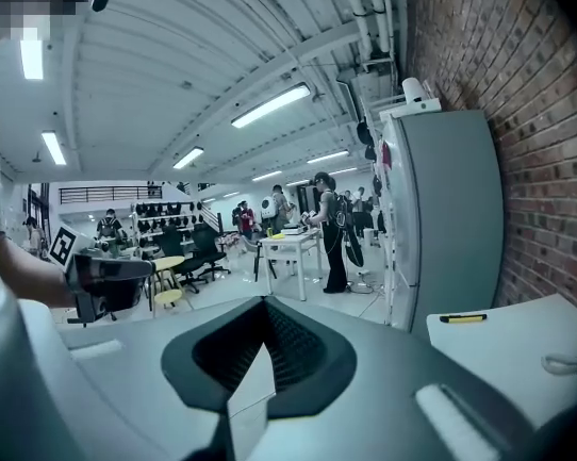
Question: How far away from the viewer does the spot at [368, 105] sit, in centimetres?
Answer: It's about 108.2 centimetres away.

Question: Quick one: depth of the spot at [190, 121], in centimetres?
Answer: It's roughly 210.1 centimetres from the lens.

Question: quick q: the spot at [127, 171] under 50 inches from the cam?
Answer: No.

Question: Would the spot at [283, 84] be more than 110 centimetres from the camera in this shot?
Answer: Yes.

